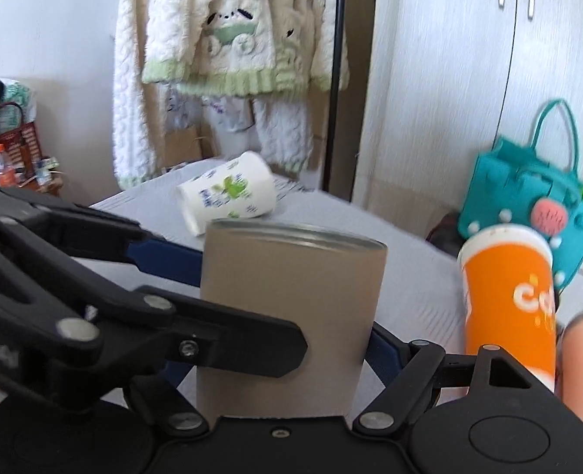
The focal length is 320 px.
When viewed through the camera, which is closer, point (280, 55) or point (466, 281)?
point (466, 281)

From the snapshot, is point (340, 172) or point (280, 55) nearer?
point (280, 55)

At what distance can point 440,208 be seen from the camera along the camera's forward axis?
0.81 metres

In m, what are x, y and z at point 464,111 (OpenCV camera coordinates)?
(0.417, -0.306, 0.656)

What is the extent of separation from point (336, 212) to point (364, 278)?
0.862 feet

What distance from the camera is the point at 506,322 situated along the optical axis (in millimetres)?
163

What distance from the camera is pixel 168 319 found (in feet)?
0.21

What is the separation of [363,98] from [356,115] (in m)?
0.07

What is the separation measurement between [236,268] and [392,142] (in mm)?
815

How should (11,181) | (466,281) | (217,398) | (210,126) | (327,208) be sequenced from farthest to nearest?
(210,126) → (11,181) → (327,208) → (466,281) → (217,398)

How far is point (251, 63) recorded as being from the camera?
59.9 centimetres

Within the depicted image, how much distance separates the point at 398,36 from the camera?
66.2 centimetres

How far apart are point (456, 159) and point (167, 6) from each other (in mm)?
732

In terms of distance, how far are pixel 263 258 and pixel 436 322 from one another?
0.20 meters

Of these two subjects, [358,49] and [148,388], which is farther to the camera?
[358,49]

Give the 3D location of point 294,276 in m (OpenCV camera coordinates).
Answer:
(0.001, 0.011, 0.090)

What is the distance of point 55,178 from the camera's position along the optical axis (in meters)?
0.84

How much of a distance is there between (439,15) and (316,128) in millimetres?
550

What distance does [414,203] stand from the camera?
85.0 centimetres

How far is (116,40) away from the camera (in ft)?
2.16

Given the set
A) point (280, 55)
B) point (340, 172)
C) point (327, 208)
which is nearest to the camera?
point (327, 208)

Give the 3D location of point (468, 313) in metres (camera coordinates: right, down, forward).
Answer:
(0.128, 0.053, 0.203)

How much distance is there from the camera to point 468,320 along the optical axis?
20.0 cm
